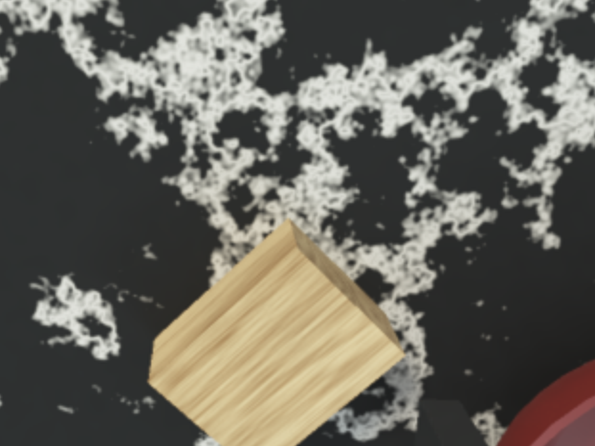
Q: What distance separates the point at <366, 307> from the camera? In centimeters, please.
A: 23.1 cm, roughly.
Q: I want to know how far the point at <362, 159> is from the point at <22, 309>. In centimeters, please.
A: Somewhere around 11.4 cm.
Q: camera to the block at pixel <272, 349> distance pls
In centimeters, please.
A: Its depth is about 22.1 cm.
Q: The block at pixel <272, 349> is how far from the point at <161, 335>? In centimeters, please.
A: They're about 4.2 cm apart.
